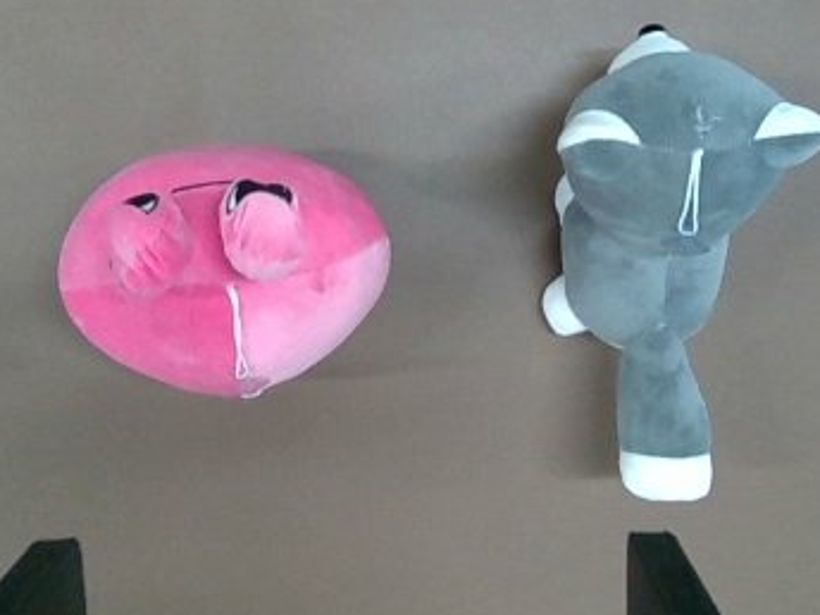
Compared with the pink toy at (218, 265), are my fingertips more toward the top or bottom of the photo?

Bottom

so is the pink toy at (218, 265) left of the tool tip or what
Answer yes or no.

Yes

